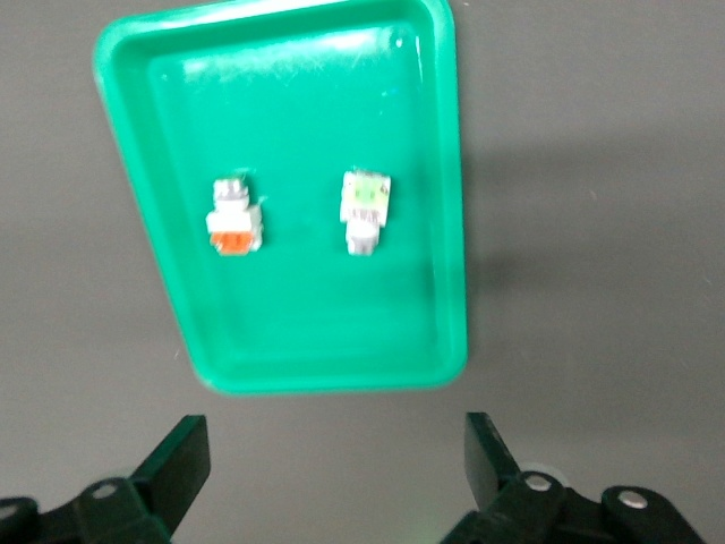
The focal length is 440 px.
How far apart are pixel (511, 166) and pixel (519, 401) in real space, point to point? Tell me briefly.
The vector from pixel (511, 166) to pixel (519, 401) has a length of 0.240 m.
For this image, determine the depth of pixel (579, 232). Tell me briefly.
Pixel (579, 232) is at a depth of 0.369 m.
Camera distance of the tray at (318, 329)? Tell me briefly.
The camera is separated from the tray at (318, 329) by 0.433 m.
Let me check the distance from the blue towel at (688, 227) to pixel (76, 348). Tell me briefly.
I don't see the blue towel anywhere in the frame.
